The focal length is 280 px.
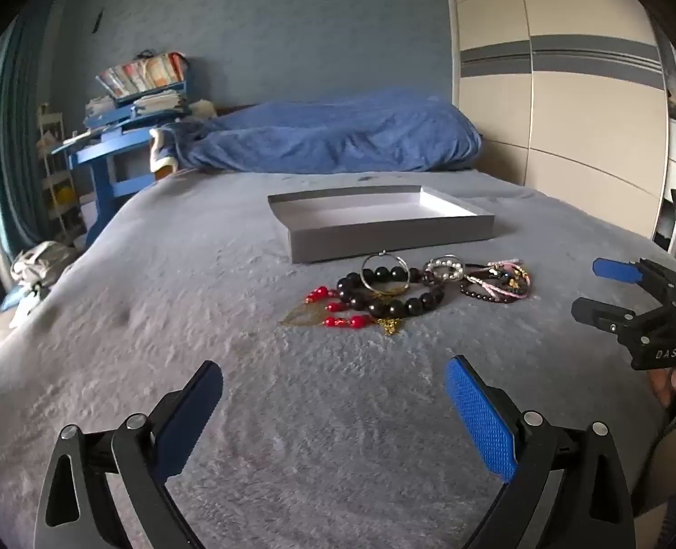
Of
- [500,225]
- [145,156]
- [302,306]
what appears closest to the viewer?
[302,306]

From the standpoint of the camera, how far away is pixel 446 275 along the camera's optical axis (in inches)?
9.86

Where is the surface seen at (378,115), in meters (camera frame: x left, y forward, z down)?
(-0.181, 1.089, -0.706)

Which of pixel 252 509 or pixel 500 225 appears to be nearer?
pixel 252 509

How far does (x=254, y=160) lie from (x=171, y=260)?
2.593 feet

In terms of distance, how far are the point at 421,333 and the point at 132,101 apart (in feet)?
6.31

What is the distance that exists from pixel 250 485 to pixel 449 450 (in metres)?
0.09

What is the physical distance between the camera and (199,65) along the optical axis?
1.27m

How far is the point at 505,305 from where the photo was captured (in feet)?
0.70

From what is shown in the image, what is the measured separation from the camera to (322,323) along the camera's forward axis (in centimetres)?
20.1

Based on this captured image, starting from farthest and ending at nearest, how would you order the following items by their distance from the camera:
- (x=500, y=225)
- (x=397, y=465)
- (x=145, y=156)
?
(x=145, y=156) → (x=500, y=225) → (x=397, y=465)

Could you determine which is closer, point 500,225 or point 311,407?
point 311,407

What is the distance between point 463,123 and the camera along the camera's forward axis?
1009mm

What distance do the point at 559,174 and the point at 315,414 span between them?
164.3 centimetres

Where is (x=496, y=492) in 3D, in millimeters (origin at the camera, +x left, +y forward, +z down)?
(-71, 79, 95)

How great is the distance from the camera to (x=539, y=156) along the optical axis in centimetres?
117.7

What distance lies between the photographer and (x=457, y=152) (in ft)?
3.24

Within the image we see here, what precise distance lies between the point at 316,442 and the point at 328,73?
78.97 inches

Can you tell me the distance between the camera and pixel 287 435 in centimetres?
11.8

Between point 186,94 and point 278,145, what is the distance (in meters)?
0.81

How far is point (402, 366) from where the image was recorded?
6.34 inches

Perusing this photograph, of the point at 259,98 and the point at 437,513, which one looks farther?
the point at 259,98

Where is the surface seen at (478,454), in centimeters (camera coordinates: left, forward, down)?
(-6.8, 10.0, 8.5)
